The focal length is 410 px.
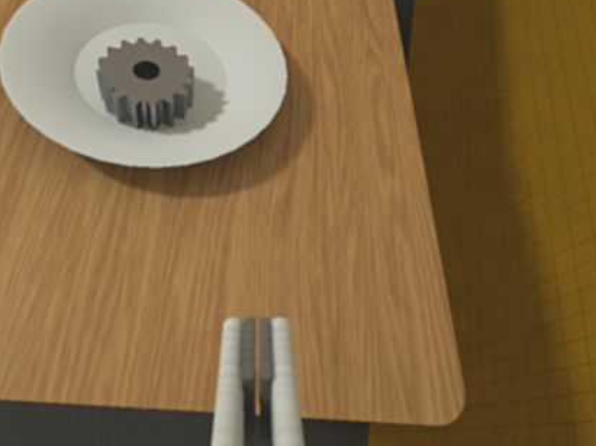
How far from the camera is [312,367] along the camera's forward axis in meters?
0.173

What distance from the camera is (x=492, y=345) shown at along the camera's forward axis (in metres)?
0.598

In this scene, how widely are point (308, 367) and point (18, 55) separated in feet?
0.673

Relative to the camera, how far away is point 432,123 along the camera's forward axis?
1.090 metres

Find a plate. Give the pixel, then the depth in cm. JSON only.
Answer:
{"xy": [150, 9], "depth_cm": 24.2}

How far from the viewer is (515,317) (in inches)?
22.60

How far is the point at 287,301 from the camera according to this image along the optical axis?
0.604 feet

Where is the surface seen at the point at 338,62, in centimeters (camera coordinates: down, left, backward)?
(-10.3, -2.5, -27.3)

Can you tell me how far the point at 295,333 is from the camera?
0.178m

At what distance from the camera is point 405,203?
0.230 metres

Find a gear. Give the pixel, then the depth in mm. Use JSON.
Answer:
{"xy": [145, 94], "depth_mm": 192}

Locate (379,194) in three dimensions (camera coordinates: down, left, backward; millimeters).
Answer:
(-15, -43, -229)

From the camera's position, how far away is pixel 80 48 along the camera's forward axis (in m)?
0.218
